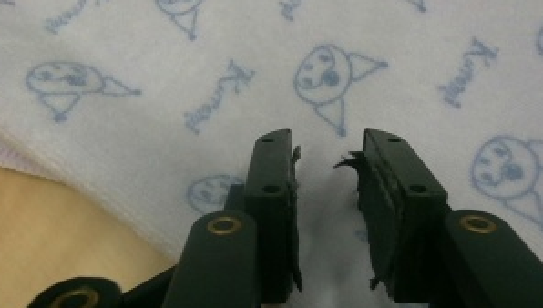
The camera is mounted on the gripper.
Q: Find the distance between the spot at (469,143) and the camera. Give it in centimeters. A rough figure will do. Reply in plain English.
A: Approximately 14 centimetres.
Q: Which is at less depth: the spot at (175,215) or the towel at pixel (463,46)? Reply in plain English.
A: That's the spot at (175,215).
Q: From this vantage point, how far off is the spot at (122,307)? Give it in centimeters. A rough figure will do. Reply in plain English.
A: Somewhere near 6 centimetres.
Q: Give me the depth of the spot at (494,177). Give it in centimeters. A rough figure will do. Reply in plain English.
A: Roughly 13 centimetres from the viewpoint.
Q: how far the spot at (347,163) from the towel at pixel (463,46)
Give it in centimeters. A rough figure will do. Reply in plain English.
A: Straight line: 8 centimetres.
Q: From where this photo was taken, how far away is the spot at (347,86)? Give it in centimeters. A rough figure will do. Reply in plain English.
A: Close to 15 centimetres.
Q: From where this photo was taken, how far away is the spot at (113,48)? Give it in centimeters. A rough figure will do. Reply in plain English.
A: Its depth is about 16 centimetres.
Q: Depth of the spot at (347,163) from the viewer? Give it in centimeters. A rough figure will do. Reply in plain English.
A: 13 centimetres from the camera.
